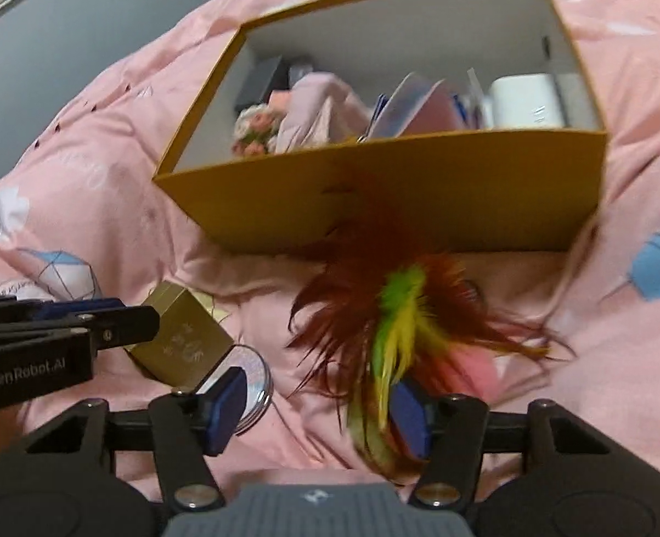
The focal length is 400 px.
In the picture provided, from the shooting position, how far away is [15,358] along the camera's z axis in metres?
0.11

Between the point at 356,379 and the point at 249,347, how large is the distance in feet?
0.36

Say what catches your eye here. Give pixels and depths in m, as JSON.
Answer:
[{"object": "pink duvet", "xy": [655, 349], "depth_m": 0.126}, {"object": "box", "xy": [381, 206], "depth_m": 0.256}]

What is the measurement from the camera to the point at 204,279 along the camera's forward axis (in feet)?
1.14

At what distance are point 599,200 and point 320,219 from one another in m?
0.19

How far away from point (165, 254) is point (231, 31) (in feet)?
1.34

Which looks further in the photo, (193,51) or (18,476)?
(193,51)

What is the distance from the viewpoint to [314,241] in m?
0.31

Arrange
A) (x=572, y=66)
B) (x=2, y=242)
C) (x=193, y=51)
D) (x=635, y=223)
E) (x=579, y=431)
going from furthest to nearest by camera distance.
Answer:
1. (x=193, y=51)
2. (x=2, y=242)
3. (x=572, y=66)
4. (x=635, y=223)
5. (x=579, y=431)

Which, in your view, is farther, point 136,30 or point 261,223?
point 136,30

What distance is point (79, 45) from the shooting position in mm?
1229

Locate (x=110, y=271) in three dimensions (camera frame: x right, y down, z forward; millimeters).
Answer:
(-187, 2, 314)

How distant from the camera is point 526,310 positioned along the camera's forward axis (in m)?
0.23

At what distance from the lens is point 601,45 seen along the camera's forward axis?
28.9cm

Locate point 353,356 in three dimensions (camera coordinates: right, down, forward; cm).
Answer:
(1.3, 4.7, 21.5)

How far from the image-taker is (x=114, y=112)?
1.168 feet

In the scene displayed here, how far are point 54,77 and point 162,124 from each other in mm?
1321

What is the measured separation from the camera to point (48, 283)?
27.8cm
